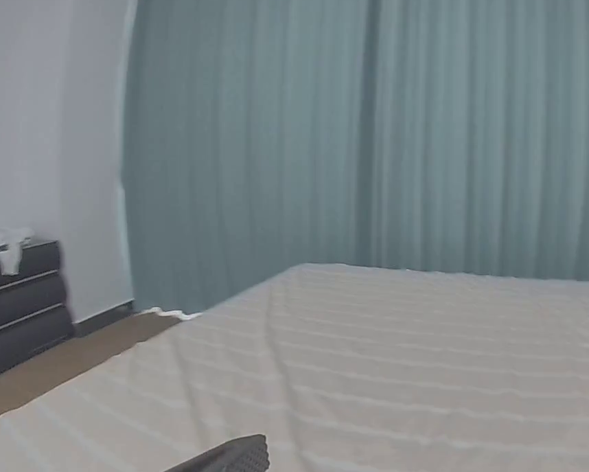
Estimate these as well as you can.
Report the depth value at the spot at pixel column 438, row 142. 1.53 m
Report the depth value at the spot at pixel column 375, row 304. 1.07 m
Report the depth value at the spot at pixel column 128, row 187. 2.32 m
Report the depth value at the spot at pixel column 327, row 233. 1.79 m
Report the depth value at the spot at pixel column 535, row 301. 0.93 m
